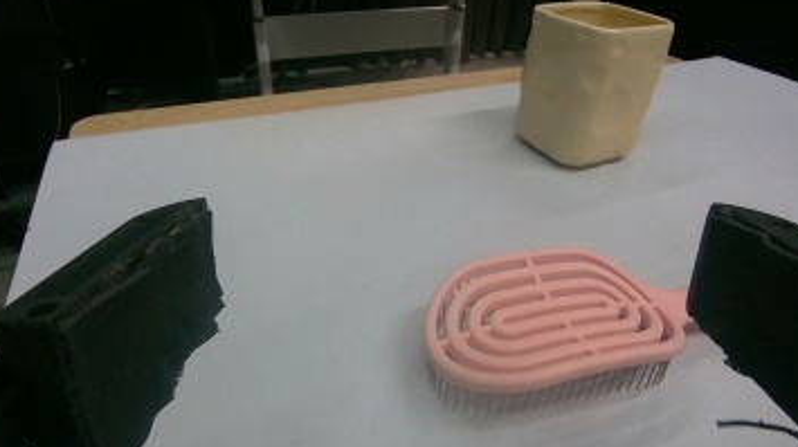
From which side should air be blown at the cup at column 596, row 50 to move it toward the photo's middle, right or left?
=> Right
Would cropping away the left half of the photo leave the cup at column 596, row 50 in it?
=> Yes
